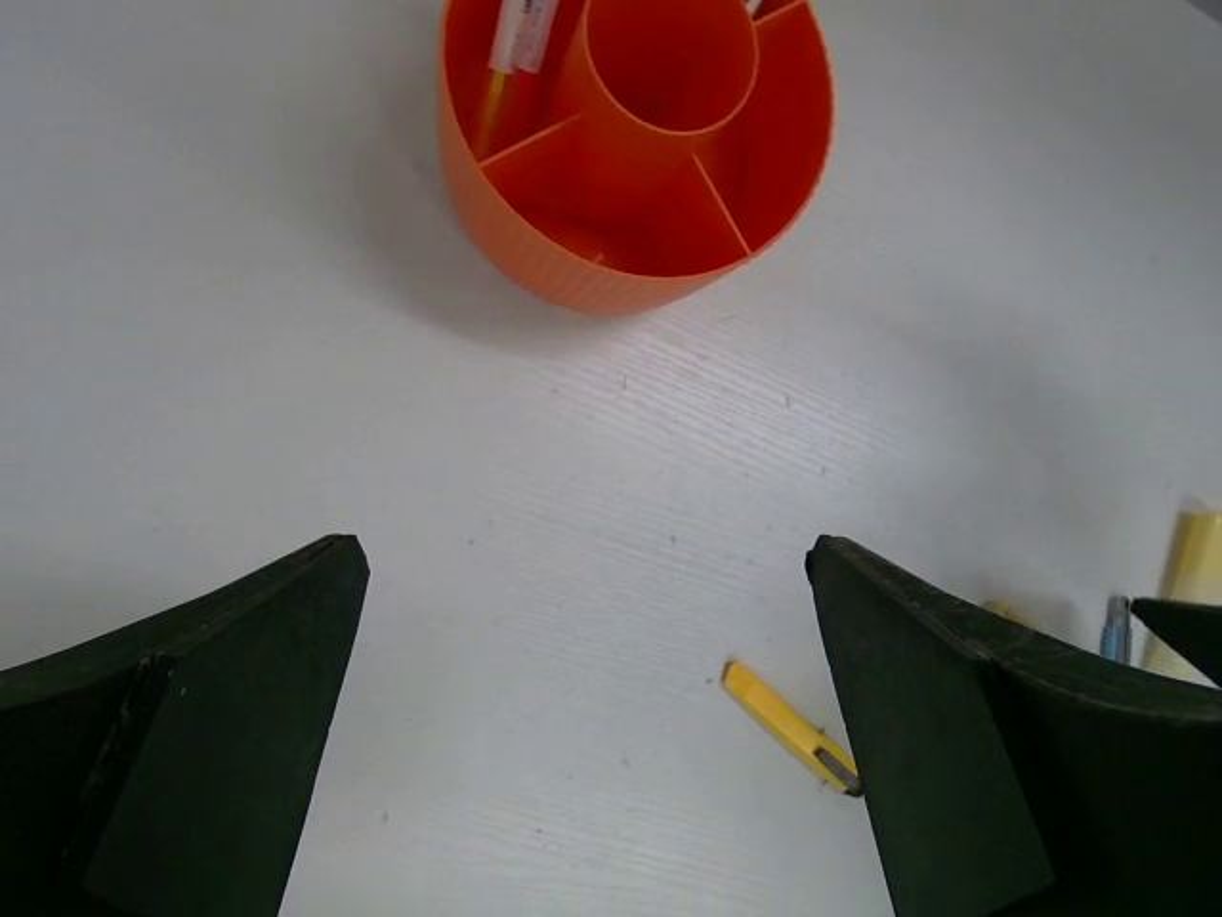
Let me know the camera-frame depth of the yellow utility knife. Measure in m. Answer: 0.375
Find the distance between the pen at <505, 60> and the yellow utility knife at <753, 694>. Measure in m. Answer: 0.303
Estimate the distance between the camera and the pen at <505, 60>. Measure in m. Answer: 0.274
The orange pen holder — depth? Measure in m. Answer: 0.253
